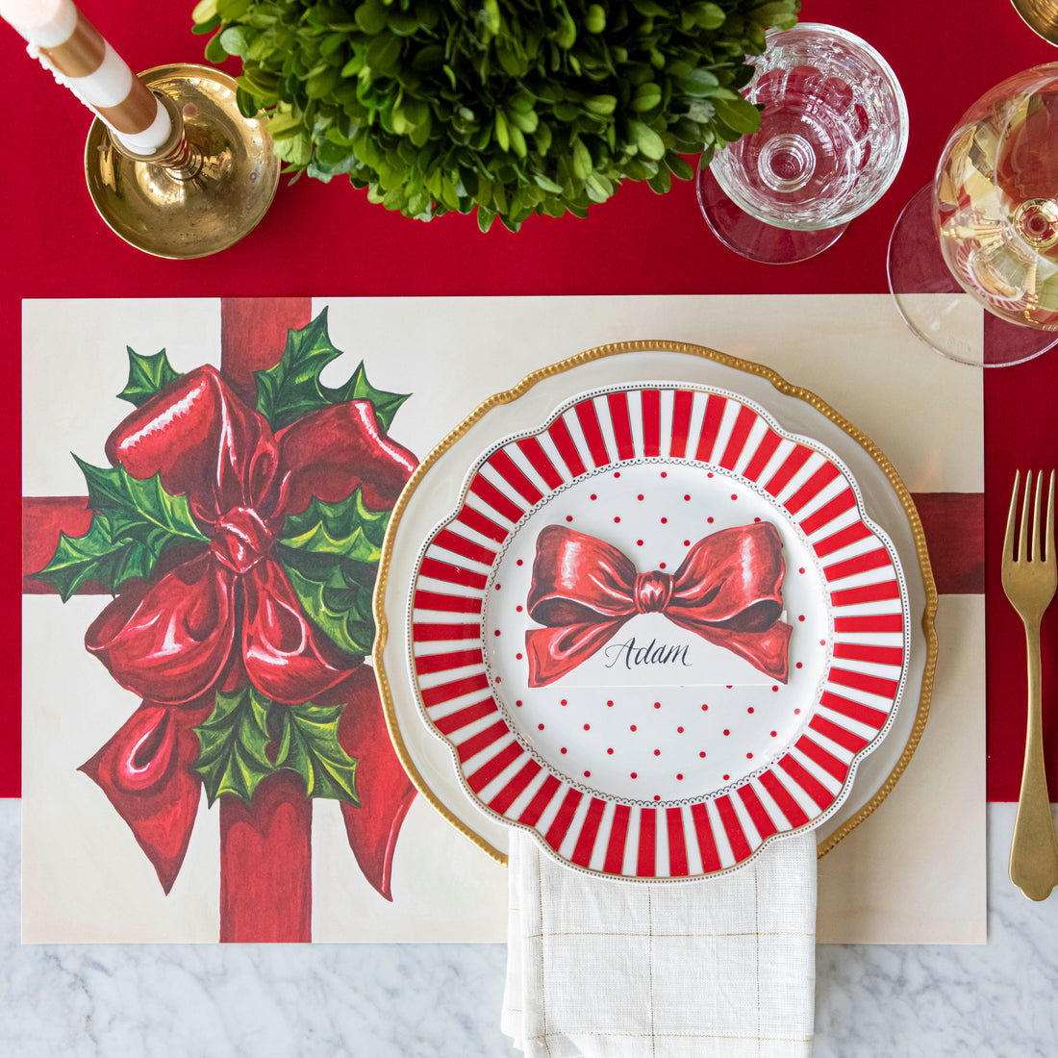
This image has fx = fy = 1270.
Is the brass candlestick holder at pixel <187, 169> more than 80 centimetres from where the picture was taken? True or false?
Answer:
False.
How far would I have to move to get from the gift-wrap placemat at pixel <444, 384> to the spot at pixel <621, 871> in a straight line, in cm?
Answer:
Approximately 23.3 centimetres.
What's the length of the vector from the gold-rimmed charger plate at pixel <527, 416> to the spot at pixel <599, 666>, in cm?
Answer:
Approximately 11.7 centimetres.
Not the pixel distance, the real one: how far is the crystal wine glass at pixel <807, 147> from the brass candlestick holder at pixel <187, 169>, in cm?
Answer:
Approximately 27.8 centimetres.
